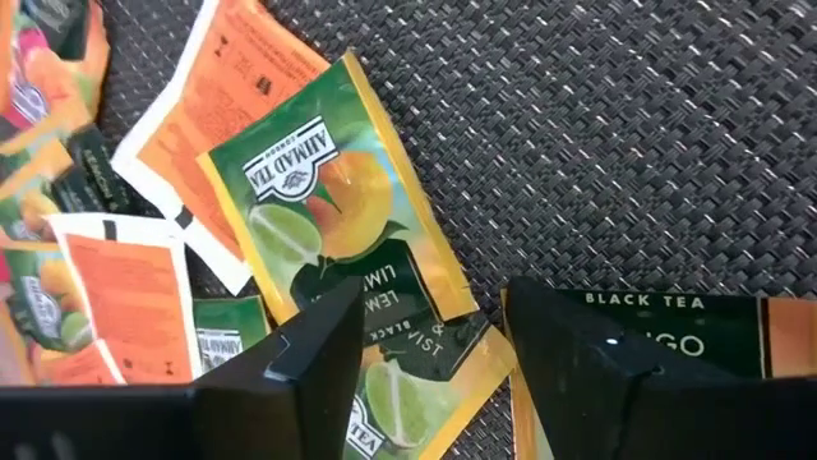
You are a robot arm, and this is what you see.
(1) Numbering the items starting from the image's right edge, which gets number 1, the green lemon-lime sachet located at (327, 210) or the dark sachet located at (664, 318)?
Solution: The dark sachet.
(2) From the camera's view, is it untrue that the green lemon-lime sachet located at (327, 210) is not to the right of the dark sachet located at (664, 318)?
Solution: No.
